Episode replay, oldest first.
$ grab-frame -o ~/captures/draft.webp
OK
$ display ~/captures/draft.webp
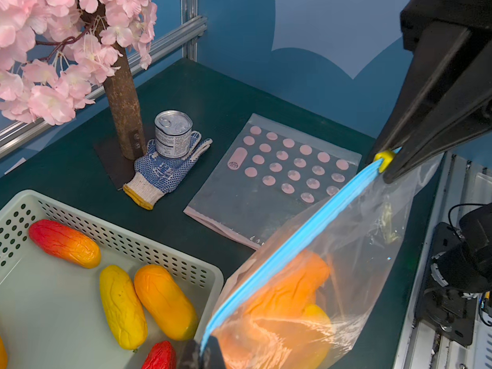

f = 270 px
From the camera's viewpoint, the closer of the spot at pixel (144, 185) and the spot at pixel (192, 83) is the spot at pixel (144, 185).
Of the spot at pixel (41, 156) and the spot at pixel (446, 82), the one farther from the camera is the spot at pixel (41, 156).
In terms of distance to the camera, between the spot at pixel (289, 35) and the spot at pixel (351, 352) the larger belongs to the spot at pixel (289, 35).
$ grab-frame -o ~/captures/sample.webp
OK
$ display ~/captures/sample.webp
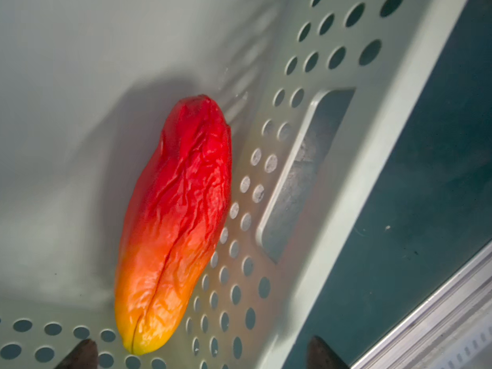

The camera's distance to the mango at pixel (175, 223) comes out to 11.6 centimeters.
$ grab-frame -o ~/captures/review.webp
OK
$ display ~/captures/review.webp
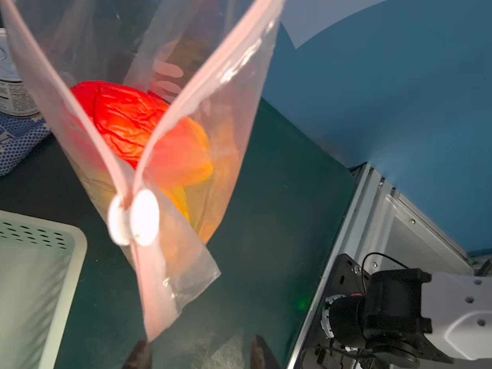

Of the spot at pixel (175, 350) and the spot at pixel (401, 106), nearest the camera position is the spot at pixel (175, 350).
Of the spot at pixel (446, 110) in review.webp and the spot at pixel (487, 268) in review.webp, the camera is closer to the spot at pixel (446, 110) in review.webp.
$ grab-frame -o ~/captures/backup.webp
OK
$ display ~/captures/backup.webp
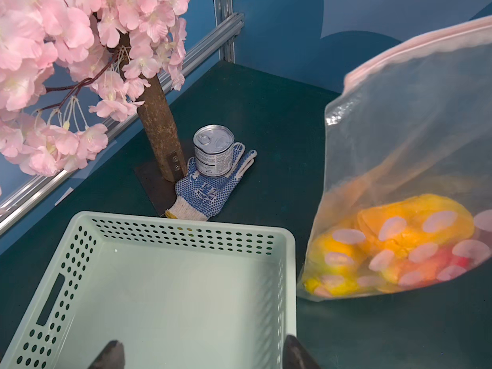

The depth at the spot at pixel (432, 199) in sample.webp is 24.9 centimeters.
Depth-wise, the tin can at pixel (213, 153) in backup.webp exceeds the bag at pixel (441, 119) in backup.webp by 27.1 centimeters.
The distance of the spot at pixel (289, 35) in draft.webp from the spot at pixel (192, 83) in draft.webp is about 25.9 centimeters.
